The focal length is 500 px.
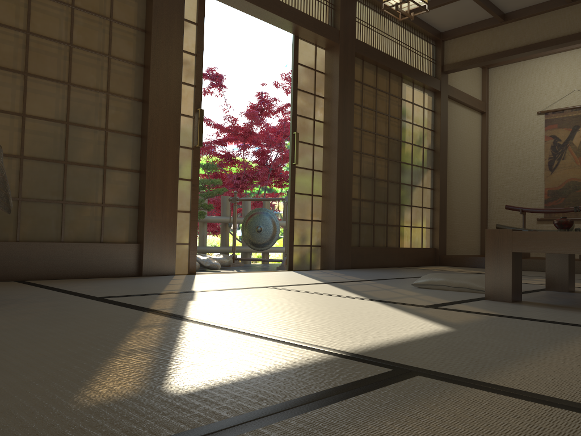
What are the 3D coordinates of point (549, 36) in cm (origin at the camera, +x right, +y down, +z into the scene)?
(289, -203, 560)

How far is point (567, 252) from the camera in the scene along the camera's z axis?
223cm

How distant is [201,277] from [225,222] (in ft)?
13.0

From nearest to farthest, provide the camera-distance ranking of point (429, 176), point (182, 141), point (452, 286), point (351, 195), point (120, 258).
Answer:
1. point (452, 286)
2. point (120, 258)
3. point (182, 141)
4. point (351, 195)
5. point (429, 176)

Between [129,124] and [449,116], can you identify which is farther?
[449,116]

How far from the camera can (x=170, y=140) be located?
359 centimetres

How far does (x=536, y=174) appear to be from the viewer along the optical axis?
6927 millimetres

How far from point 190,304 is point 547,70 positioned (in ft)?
21.9

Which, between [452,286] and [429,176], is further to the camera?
[429,176]

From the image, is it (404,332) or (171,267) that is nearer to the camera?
(404,332)

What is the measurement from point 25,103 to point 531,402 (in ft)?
10.1

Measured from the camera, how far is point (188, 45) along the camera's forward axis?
13.0 feet

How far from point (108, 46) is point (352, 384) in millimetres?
3129

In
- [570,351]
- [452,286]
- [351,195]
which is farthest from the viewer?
[351,195]

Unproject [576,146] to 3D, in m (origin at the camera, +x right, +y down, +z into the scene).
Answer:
(3.74, -0.94, 6.58)

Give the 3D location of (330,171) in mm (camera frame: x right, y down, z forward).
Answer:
(396, -457, 4975)

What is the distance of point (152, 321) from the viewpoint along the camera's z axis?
160cm

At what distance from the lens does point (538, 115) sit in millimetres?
6951

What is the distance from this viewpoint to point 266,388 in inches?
35.9

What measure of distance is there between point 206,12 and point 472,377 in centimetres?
1153

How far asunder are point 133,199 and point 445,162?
171 inches

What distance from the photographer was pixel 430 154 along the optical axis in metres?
6.40

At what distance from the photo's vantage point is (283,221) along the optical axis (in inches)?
321
